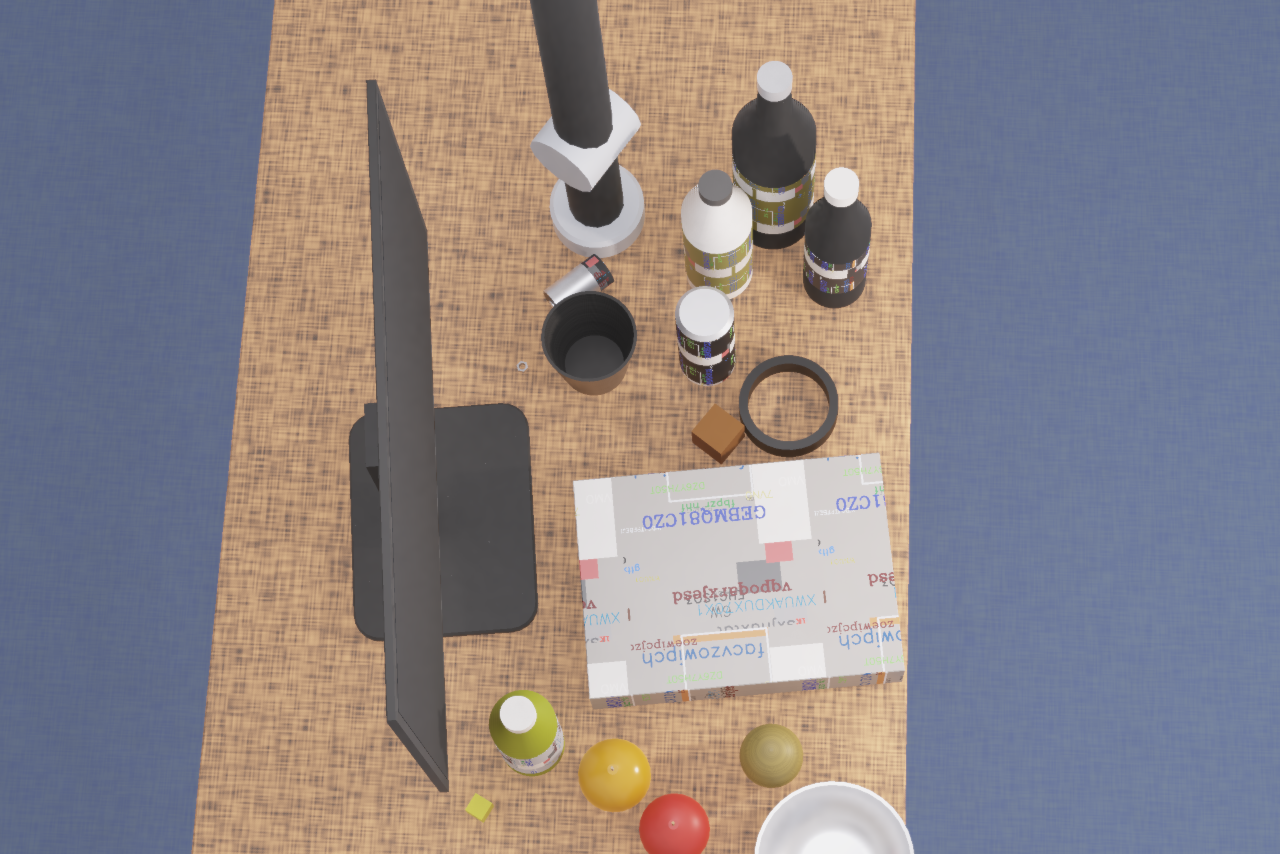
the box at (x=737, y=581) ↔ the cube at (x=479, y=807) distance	31 centimetres.
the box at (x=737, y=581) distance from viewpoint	225 centimetres.
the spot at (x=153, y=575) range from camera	305 centimetres.
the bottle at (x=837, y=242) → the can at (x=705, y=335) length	14 centimetres.
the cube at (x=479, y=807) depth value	223 centimetres.
